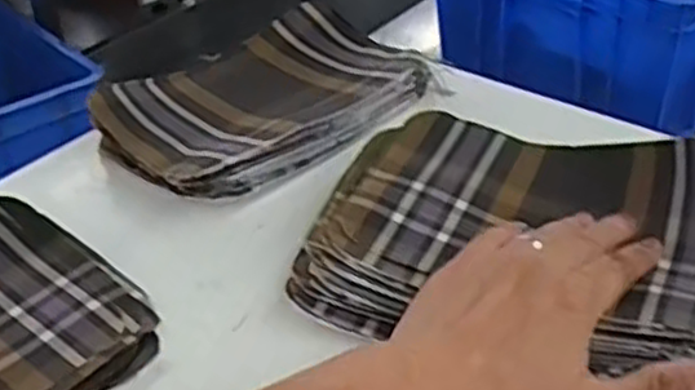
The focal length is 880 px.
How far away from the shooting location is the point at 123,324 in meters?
0.428

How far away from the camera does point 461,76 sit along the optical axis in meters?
0.613

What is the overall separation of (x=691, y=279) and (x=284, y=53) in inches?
12.67

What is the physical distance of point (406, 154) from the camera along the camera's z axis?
51.4 cm

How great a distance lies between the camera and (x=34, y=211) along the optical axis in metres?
0.486

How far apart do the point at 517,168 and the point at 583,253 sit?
10.1cm

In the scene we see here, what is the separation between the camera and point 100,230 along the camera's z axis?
500mm

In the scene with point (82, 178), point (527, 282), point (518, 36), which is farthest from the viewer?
point (518, 36)

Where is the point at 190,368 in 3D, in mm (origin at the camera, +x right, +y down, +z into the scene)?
(-74, 82, 419)

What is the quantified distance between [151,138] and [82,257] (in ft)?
0.325

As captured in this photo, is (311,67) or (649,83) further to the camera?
(649,83)

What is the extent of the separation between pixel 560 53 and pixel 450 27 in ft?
0.566

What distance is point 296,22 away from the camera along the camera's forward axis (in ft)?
2.093

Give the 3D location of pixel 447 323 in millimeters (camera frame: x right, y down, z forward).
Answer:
(42, 54, 369)

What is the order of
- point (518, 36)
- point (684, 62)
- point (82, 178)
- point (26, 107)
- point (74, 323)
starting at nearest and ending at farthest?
point (74, 323) → point (82, 178) → point (684, 62) → point (518, 36) → point (26, 107)

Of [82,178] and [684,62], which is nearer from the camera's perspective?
[82,178]

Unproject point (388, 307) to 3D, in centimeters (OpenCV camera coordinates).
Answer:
(2.0, 5.5, 42.9)

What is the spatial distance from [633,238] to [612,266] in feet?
0.137

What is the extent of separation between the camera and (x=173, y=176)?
50.3cm

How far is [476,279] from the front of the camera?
393 mm

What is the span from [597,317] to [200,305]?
196 mm

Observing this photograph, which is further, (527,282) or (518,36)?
(518,36)

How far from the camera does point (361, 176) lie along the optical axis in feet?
1.635
